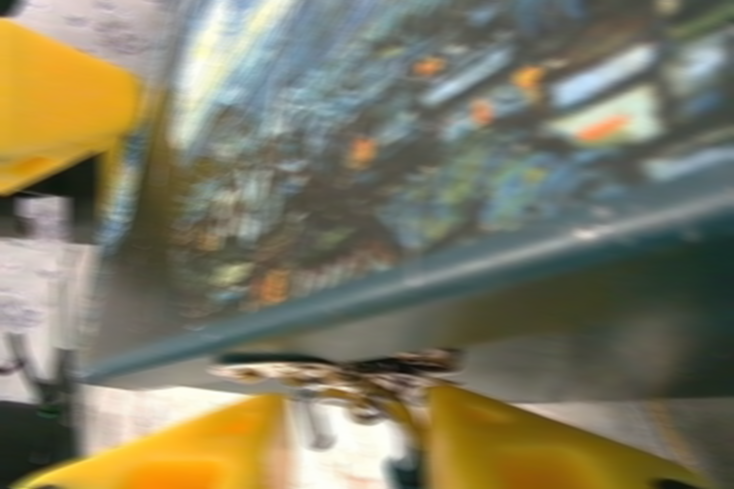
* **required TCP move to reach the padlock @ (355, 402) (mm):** left by 0, then up by 8, then back by 5
